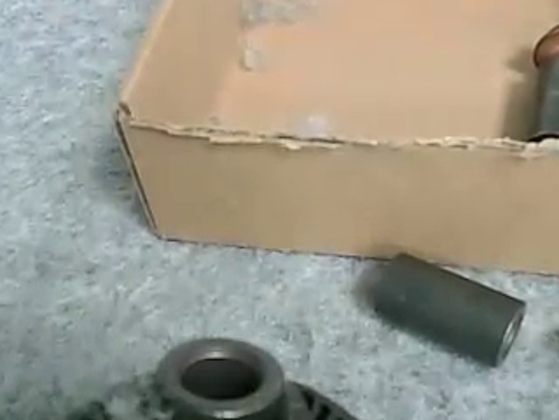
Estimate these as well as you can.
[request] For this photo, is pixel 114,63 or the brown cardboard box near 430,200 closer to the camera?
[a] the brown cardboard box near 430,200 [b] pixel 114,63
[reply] a
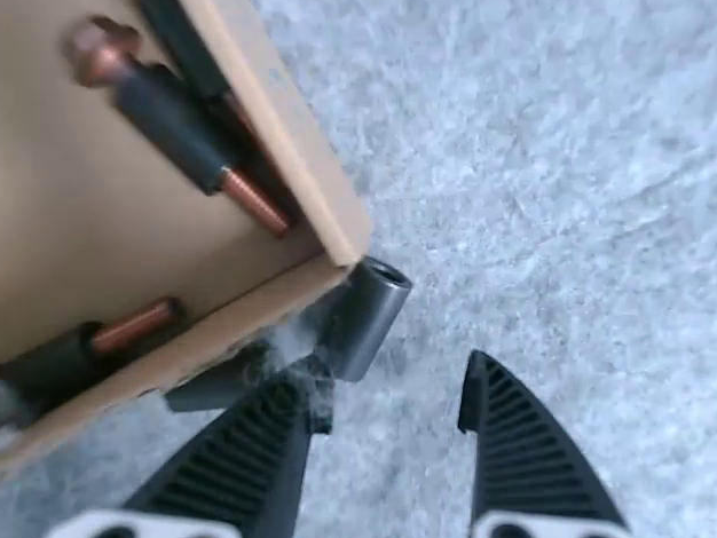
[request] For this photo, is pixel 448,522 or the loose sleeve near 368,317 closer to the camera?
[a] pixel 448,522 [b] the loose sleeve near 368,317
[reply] b
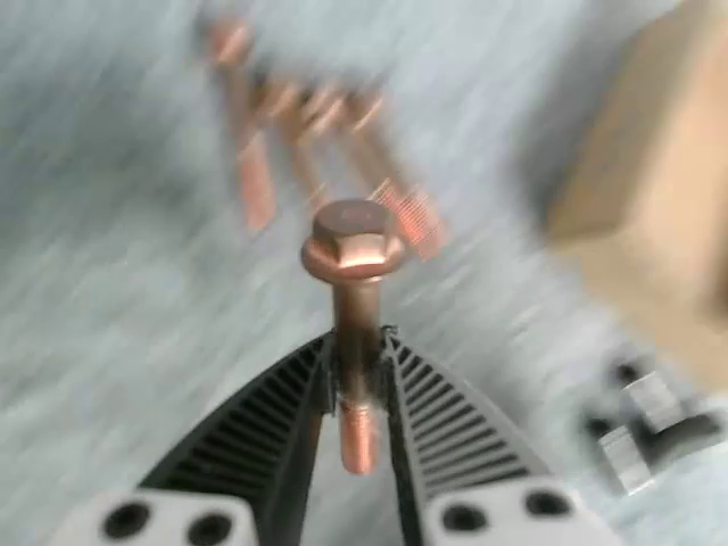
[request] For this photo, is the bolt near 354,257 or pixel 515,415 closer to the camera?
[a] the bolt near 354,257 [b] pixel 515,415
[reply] a
